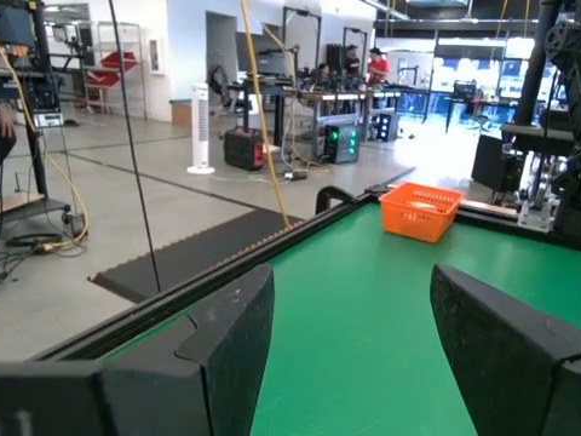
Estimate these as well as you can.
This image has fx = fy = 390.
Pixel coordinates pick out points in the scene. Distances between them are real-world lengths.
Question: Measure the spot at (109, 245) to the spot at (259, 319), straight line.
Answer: Estimated: 279 cm.

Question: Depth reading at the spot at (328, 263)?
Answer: The spot at (328, 263) sits about 54 cm away.

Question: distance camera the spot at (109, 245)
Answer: The spot at (109, 245) sits about 262 cm away.

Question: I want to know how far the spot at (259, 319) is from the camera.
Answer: 9 cm from the camera.

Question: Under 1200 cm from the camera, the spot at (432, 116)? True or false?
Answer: true

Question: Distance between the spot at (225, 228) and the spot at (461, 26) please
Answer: It comes to 386 cm.

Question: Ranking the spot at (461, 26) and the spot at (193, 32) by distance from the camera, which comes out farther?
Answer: That would be the spot at (193, 32).

